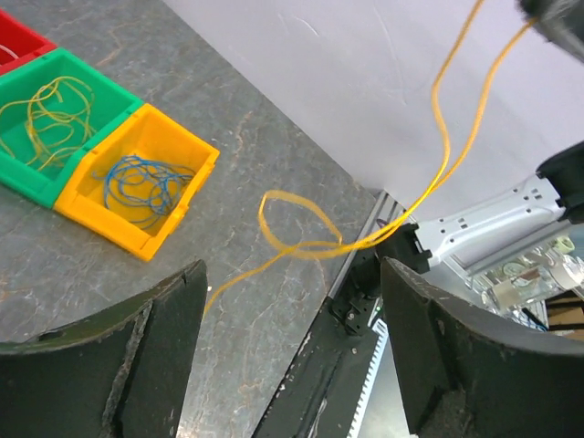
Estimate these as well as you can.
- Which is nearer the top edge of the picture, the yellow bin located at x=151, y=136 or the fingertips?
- The yellow bin located at x=151, y=136 is closer to the top edge than the fingertips.
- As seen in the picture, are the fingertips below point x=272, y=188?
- Yes.
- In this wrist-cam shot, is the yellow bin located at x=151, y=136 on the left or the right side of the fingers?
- Going by the photo, left.
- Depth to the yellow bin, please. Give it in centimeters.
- Depth: 50.8 centimeters.
